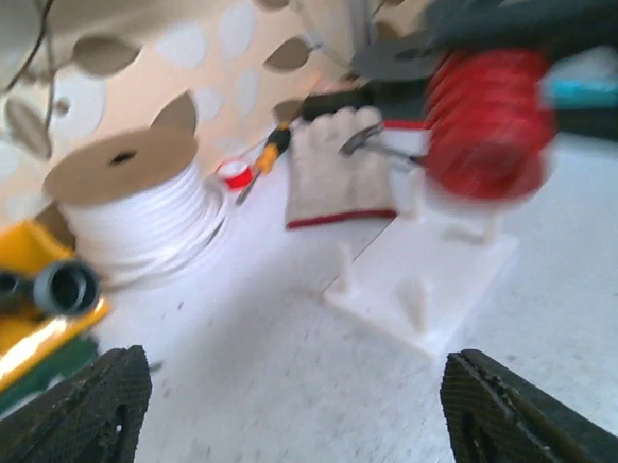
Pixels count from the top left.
left or right from the gripper to the narrower red spring = right
hand-cam up/down offset from the tool axis to the narrower red spring = up 4.9 cm
the narrower red spring ahead of fingertips along the gripper's axis = 3.8 cm
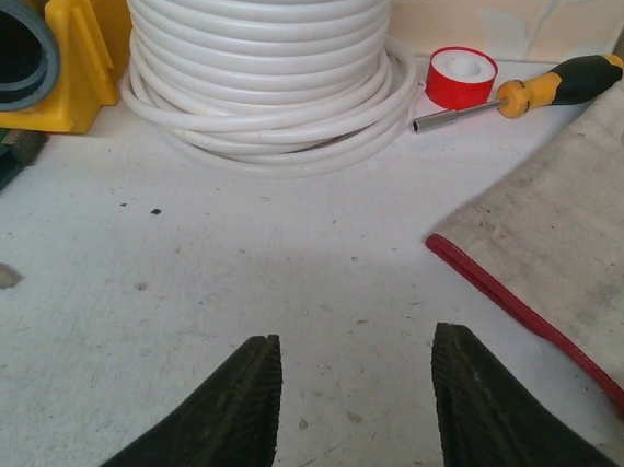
left or right from the gripper to the screwdriver located at (577, 79) = right
hand-cam up/down offset from the tool axis to the screwdriver located at (577, 79) = up 1.5 cm
the screwdriver located at (577, 79) ahead of fingertips along the gripper's axis = 24.6 cm
